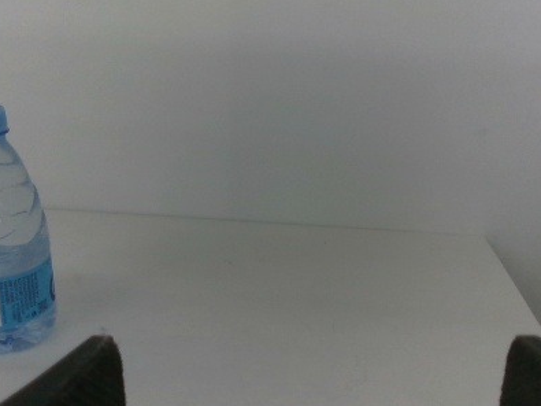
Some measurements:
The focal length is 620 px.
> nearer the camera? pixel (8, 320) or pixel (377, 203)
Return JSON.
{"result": "pixel (8, 320)"}
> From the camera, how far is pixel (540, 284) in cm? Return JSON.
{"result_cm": 67.8}
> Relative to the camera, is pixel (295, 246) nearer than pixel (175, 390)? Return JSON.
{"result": false}
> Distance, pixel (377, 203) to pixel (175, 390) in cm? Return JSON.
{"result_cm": 32.4}
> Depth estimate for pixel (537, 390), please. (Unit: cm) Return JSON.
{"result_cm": 10.2}
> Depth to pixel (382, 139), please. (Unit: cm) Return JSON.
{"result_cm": 61.8}
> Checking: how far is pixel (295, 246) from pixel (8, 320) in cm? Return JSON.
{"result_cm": 28.2}
